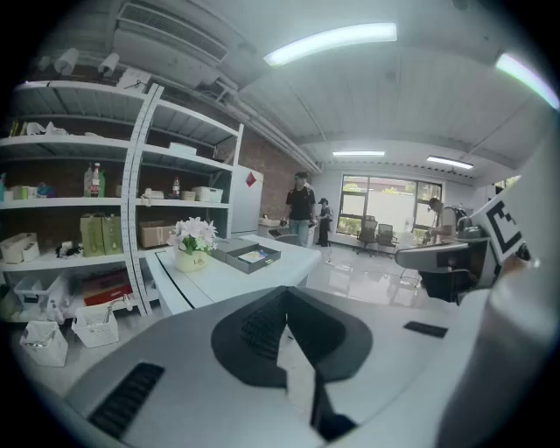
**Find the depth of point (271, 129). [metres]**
2.08

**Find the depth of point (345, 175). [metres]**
4.40

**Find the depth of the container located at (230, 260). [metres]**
0.52

